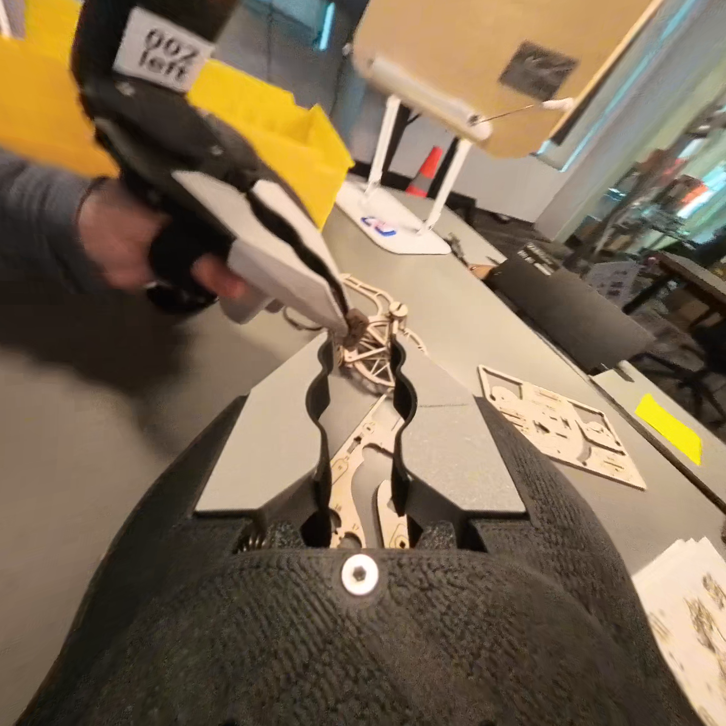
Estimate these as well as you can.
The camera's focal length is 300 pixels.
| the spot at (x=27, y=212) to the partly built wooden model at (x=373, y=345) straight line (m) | 0.215 |
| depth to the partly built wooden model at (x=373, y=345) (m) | 0.259 |
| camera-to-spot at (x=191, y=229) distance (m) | 0.135 |
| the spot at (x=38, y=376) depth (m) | 0.160 |
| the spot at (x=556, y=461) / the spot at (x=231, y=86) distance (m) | 0.531 |
